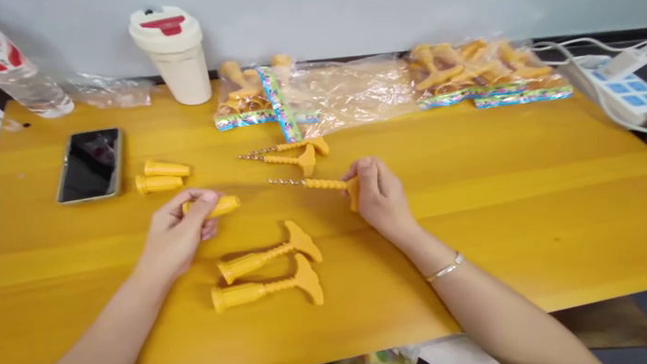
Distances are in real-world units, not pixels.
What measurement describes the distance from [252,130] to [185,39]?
0.176 metres

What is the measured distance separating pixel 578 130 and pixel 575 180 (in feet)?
0.453

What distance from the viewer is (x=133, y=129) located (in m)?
0.459

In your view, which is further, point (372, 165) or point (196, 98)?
point (196, 98)

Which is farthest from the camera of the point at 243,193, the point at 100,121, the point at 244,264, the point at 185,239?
the point at 100,121

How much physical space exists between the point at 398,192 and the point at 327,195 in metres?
0.117

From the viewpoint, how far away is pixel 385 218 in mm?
310

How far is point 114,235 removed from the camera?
325 millimetres

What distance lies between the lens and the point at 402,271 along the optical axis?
354 mm

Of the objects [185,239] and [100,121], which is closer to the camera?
[185,239]

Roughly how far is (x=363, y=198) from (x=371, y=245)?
10.0 centimetres

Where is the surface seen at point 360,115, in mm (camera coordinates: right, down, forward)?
(54, -133, 480)

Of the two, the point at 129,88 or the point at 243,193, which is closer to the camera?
the point at 243,193

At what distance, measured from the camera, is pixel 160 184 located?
36.5cm

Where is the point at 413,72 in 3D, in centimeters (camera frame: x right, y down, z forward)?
(15.7, -25.8, 58.0)

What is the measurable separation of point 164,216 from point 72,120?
1.127ft

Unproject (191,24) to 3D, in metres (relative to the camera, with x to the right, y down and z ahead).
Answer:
(-0.171, -0.263, 0.381)

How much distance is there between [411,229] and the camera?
0.317m

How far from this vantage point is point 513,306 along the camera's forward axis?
0.297 m

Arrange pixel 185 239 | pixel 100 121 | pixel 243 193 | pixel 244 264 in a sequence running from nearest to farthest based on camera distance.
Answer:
1. pixel 185 239
2. pixel 244 264
3. pixel 243 193
4. pixel 100 121

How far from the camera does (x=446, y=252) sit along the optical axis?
315mm

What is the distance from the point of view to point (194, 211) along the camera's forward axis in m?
0.279

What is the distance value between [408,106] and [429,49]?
0.152 metres
